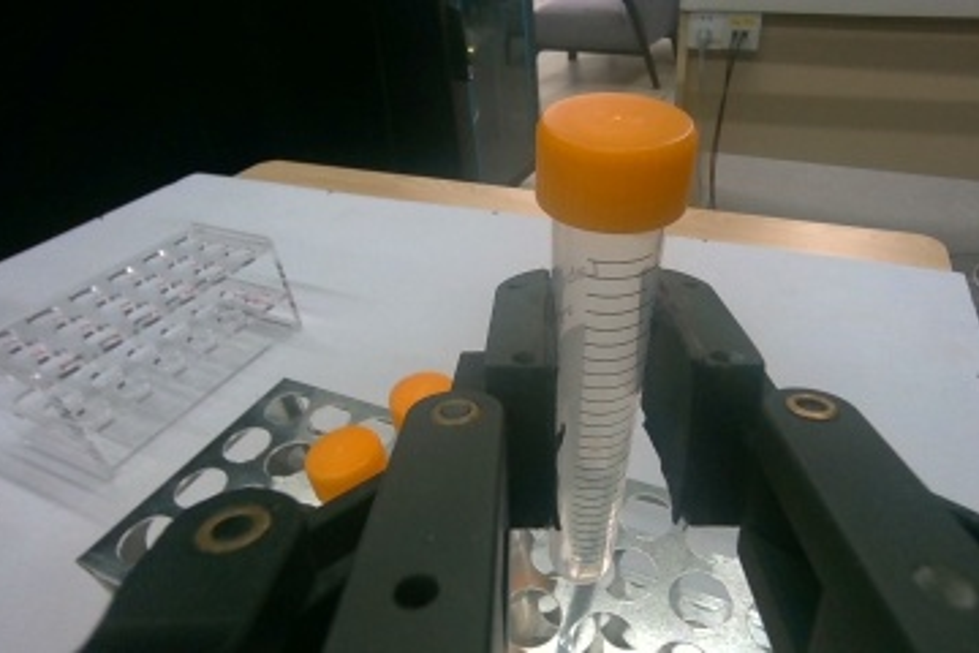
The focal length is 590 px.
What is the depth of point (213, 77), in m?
1.321
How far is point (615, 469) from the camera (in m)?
0.103
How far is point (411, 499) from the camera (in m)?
0.058
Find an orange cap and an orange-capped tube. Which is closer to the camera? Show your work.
Orange cap: pixel (346, 458), depth ~ 15.8 cm
Orange-capped tube: pixel (615, 140), depth ~ 7.0 cm
Compare the depths: 7.0 < 15.8
Closer: orange-capped tube
